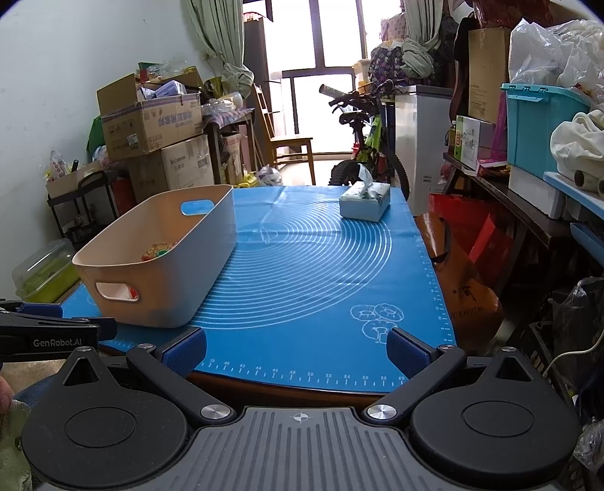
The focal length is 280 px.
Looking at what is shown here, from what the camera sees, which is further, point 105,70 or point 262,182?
point 262,182

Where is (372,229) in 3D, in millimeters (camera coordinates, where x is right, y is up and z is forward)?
(146, 75, 563)

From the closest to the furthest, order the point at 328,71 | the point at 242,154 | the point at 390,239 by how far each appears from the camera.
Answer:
1. the point at 390,239
2. the point at 242,154
3. the point at 328,71

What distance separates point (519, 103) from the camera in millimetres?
535

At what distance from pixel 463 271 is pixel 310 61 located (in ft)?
9.929

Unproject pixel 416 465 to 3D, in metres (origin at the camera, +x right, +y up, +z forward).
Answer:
(0.022, -0.038, 0.040)

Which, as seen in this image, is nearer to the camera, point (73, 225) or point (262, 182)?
point (73, 225)

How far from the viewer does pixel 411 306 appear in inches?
14.16

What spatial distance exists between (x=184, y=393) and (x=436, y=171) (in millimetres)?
1701

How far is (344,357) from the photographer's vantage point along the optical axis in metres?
0.300

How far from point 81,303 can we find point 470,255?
3.840 ft

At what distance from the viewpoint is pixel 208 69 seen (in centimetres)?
176.0

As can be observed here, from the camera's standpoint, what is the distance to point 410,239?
516 mm

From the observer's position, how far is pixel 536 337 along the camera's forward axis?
0.453 metres

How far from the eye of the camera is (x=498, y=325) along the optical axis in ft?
2.289

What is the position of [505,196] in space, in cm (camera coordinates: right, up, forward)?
(63.1, 21.5, 68.7)

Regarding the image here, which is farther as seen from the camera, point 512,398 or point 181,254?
point 181,254

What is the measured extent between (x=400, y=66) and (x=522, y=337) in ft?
6.449

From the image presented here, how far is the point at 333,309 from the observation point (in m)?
0.370

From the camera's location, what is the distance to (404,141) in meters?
1.694

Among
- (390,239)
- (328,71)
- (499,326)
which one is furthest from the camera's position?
(328,71)

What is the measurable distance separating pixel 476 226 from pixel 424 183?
0.617m

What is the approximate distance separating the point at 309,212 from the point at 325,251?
197 mm
